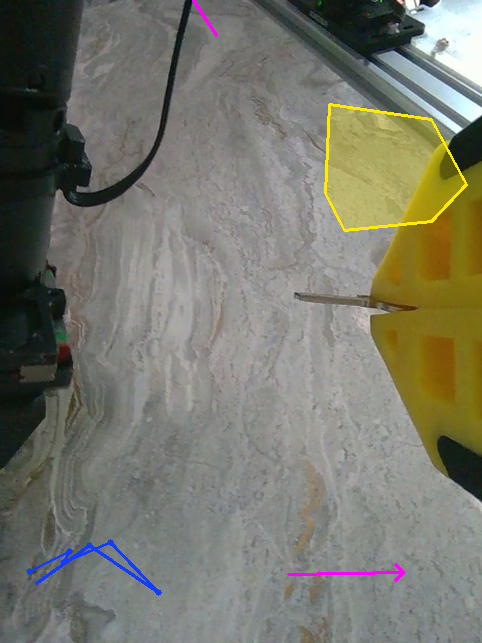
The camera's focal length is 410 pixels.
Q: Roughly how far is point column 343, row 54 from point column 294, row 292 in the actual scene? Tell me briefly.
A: About 0.305 metres apart.
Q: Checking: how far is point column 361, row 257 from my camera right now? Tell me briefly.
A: Looks like 0.231 metres.
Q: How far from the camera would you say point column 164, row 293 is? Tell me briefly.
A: 0.232 metres from the camera.
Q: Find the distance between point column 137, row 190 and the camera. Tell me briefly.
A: I'd say 0.294 metres.
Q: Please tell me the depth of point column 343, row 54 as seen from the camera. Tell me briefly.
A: 0.390 metres.
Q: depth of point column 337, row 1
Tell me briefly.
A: Depth: 0.416 metres.
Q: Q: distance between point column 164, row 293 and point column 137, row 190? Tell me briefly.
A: About 0.105 metres, straight-line.
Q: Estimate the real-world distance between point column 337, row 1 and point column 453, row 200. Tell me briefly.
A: Around 0.482 metres.
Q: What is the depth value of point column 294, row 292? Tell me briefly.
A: Looks like 0.221 metres.
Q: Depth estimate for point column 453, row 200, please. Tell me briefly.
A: Approximately 0.060 metres.
